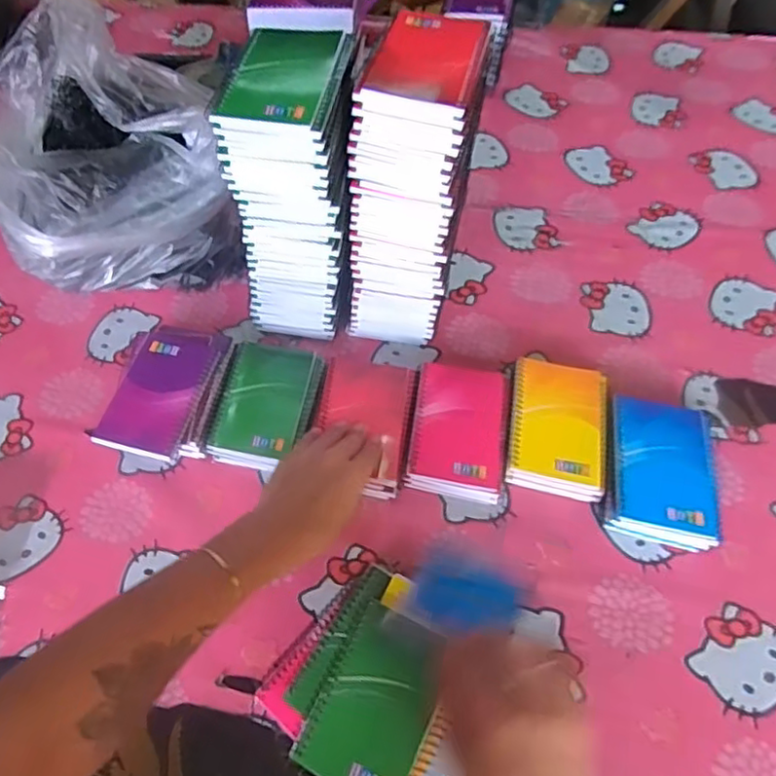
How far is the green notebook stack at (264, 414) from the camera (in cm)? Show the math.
Opposite edges: (284, 347), (245, 466)
Physical span ≈ 12.8 cm
Apparent span = sqrt((284 - 245)^2 + (466 - 347)^2) = 125 px
Focal length ≈ 650 px
Depth = focal length * physical span / apparent span = 650 * 12.8 / 125 = 66.6 cm
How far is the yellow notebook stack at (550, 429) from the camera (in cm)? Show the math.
Opposite edges: (556, 364), (556, 495)
Physical span ≈ 12.8 cm
Apparent span = 495 - 364 = 131 px
Depth = focal length * physical span / apparent span = 650 * 12.8 / 131 = 63.5 cm
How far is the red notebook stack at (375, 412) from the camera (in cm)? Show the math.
Opposite edges: (391, 366), (368, 496)
Physical span ≈ 13.0 cm
Apparent span = sqrt((391 - 368)^2 + (496 - 366)^2) = 132 px
Depth = focal length * physical span / apparent span = 650 * 13.0 / 132 = 64.0 cm
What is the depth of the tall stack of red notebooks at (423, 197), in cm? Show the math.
Opposite edges: (431, 14), (384, 341)
Physical span ≈ 32.3 cm
Apparent span = sqrt((431 - 384)^2 + (341 - 14)^2) = 330 px
Depth = focal length * physical span / apparent span = 650 * 32.3 / 330 = 63.6 cm
